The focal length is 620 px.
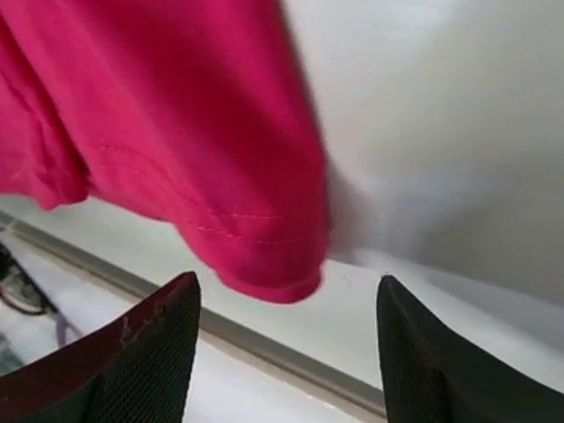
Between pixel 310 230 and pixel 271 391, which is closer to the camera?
pixel 310 230

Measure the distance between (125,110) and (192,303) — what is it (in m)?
0.06

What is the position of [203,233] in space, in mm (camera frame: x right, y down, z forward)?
(-20, 6, 163)

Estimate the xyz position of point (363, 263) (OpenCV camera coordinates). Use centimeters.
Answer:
(2.2, 1.4, 16.5)

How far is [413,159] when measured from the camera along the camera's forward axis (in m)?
0.13

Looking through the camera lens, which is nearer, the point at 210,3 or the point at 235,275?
the point at 210,3

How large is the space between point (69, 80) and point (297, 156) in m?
0.08

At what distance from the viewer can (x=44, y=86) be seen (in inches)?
8.19

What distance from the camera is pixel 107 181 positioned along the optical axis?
204mm

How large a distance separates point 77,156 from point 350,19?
141 millimetres

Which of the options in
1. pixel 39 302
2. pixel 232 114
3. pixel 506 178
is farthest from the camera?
pixel 39 302

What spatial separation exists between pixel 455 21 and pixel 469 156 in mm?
28

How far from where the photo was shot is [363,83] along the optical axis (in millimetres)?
122

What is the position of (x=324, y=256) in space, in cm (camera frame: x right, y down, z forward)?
(1.2, 1.2, 16.7)

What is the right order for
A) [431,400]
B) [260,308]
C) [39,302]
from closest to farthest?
[431,400], [260,308], [39,302]

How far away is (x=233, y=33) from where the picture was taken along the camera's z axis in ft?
0.43

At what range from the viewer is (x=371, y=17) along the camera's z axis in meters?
0.11

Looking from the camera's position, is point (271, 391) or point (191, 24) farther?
point (271, 391)

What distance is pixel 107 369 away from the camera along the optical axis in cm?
8.9

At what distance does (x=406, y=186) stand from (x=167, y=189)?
7.0 centimetres

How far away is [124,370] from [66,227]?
9.67 inches

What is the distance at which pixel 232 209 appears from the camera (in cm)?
15.2

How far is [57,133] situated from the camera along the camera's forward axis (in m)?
0.21
